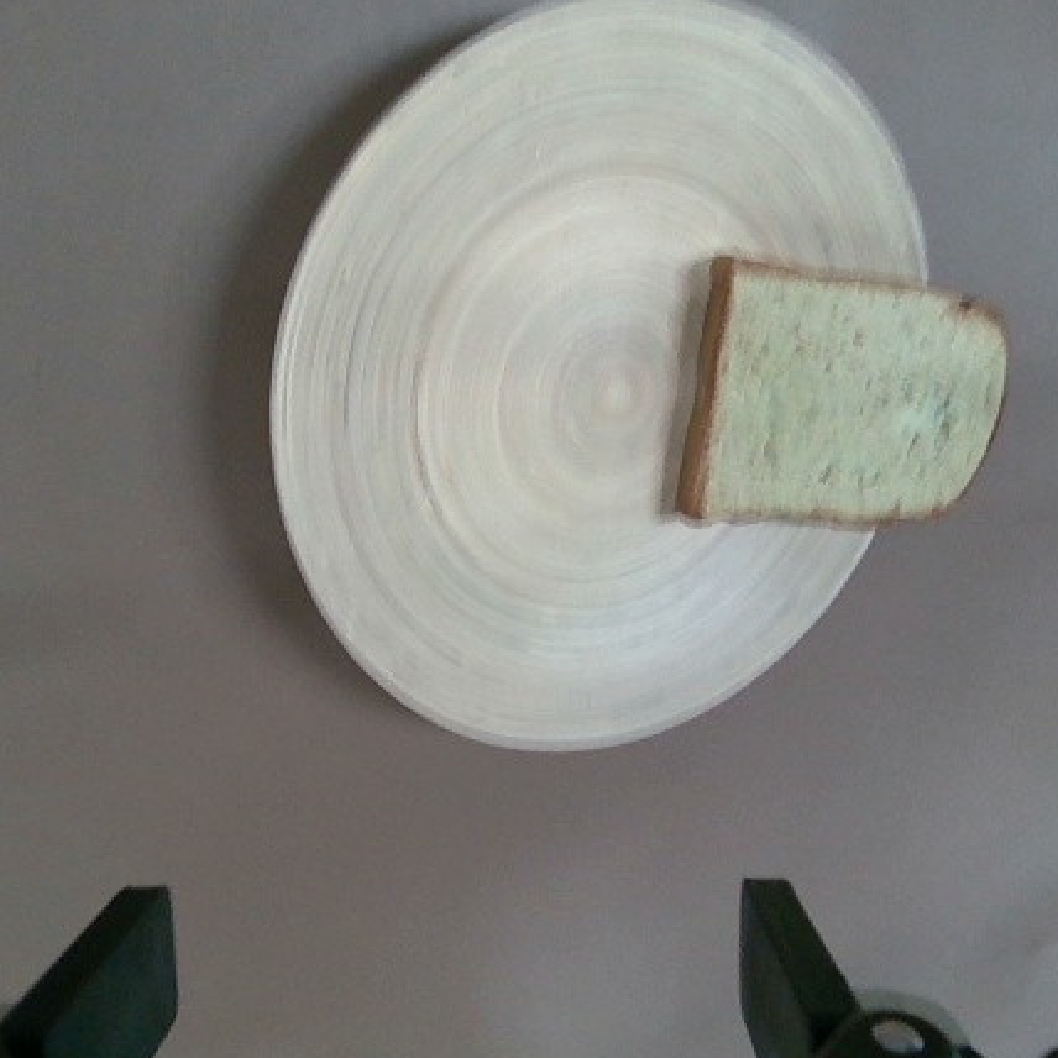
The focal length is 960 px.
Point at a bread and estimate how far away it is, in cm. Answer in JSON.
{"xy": [846, 391], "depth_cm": 41.9}
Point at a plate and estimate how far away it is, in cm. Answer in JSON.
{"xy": [490, 332], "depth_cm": 37.3}
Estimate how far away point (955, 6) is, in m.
0.43
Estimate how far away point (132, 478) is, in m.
0.34
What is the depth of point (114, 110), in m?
0.30
